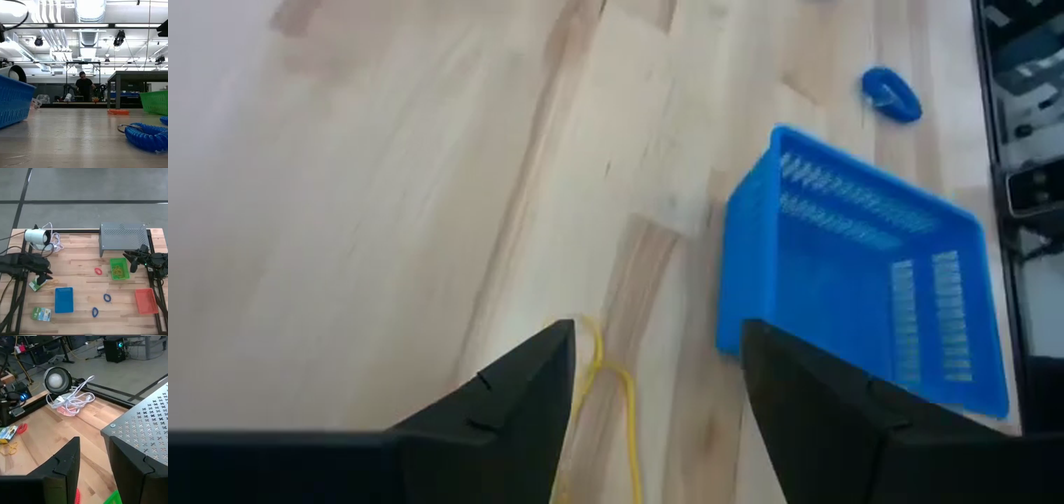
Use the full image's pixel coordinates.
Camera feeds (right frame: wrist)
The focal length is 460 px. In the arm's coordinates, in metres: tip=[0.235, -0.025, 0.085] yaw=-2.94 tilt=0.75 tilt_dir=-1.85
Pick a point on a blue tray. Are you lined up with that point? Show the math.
Blue tray: pixel (863, 285)
Spot straight below the gripper: (560, 362)
Error right in the picture ≈ 0.192 m
Error up in the picture ≈ 0.051 m
Picture right, in the arm's axes = (cos(yaw), sin(yaw)) = (cos(-2.94), sin(-2.94)) = (-0.980, -0.200)
Picture up, in the arm's axes = (-sin(yaw), cos(yaw)) = (0.200, -0.980)
Move = error right × picture right + error up × picture up = 0.192 × (-0.980, -0.200) + 0.051 × (0.200, -0.980) = (-0.178, -0.088) m
Target = tip + move = (0.235, -0.025) + (-0.178, -0.088) = (0.057, -0.113) m
Distance to move = √((-0.178)² + (-0.088)²) = 0.199 m
Lined up (within 0.02 m)? 0.199 ≥ 0.02, so no
